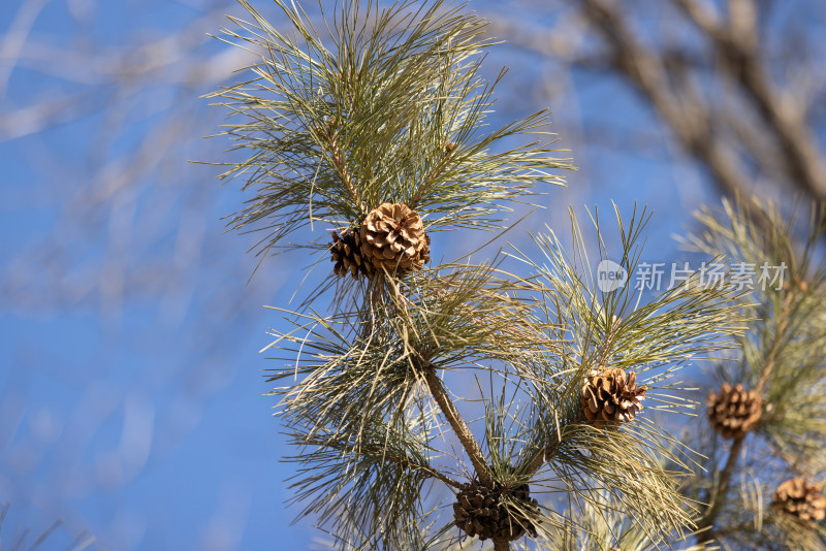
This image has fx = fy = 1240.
Looking at the cluster of pine cones near (382, 244) and the tree branch near (720, 490), what sits nearer the lens is the cluster of pine cones.
Looking at the spot at pixel (795, 316) and the spot at pixel (407, 159), what sits nearer the lens is the spot at pixel (407, 159).
The spot at pixel (477, 208) has a depth from the camera of 116.4 centimetres.
